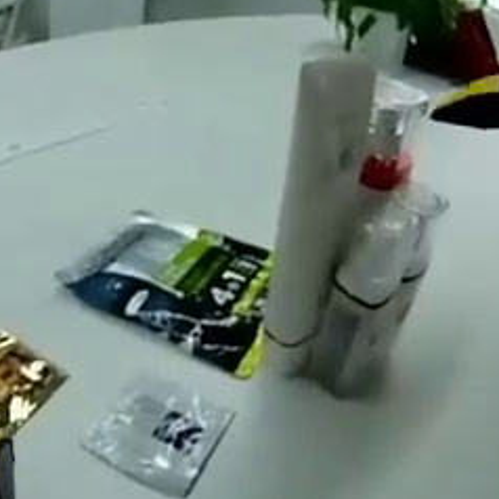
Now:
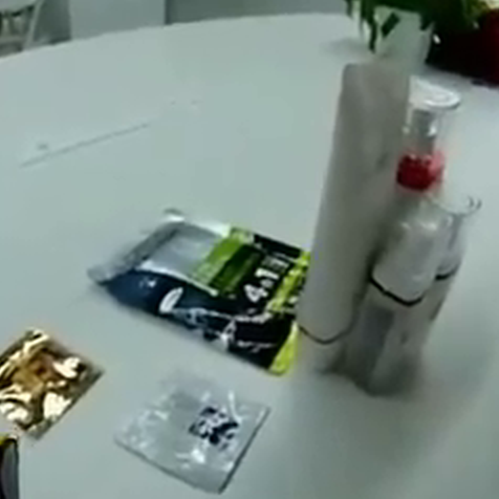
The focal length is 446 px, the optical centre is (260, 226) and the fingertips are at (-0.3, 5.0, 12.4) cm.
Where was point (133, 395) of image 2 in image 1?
[98, 399]
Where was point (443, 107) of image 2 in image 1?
[410, 106]
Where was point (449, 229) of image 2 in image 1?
[415, 230]
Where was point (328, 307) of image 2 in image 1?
[291, 310]
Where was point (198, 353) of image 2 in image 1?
[163, 356]
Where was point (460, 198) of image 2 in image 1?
[427, 198]
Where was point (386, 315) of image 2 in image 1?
[352, 318]
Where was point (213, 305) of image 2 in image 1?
[178, 308]
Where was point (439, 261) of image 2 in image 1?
[405, 263]
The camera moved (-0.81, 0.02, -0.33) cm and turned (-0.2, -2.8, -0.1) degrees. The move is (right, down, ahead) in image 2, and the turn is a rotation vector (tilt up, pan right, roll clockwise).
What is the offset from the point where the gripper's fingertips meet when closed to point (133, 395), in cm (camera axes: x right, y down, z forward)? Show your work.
Match in image 1: (98, 399)
Lens distortion: too large to triangulate
Estimated depth ≈ 24.3 cm
Right of the camera ≈ -7.6 cm
Down from the camera ≈ 10.0 cm
Offset = (right, down, depth) - fingertips = (-7.6, 10.0, 24.3) - (-0.3, 5.0, 12.4) = (-7.3, 5.0, 11.9) cm
Between the fingers? no
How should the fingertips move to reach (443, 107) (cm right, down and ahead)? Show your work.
Match in image 1: (410, 106)
Lens distortion: too large to triangulate
Estimated depth ≈ 21.1 cm
Right of the camera ≈ 9.4 cm
Down from the camera ≈ -6.1 cm
Offset = (right, down, depth) - fingertips = (9.4, -6.1, 21.1) - (-0.3, 5.0, 12.4) = (9.7, -11.1, 8.7) cm
Between the fingers? no
